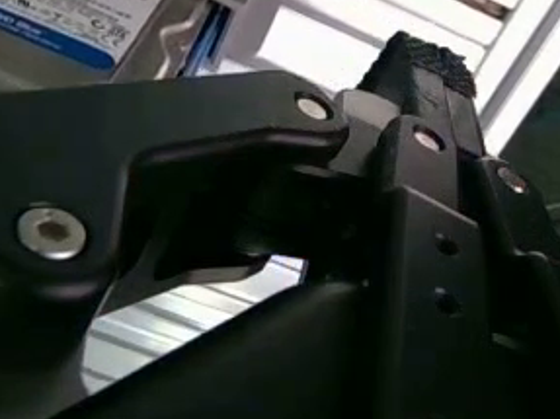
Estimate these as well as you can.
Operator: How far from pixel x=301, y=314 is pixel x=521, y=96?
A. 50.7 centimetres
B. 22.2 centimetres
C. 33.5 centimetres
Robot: C
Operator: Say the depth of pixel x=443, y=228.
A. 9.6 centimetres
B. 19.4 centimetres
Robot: A
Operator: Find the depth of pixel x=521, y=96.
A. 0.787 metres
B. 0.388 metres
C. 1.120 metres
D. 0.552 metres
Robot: B
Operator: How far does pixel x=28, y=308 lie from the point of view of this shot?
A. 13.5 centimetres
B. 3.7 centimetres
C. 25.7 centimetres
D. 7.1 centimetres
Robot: D
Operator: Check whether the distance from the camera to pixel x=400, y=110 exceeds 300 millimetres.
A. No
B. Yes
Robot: A
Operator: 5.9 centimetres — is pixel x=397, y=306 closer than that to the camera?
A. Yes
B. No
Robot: B
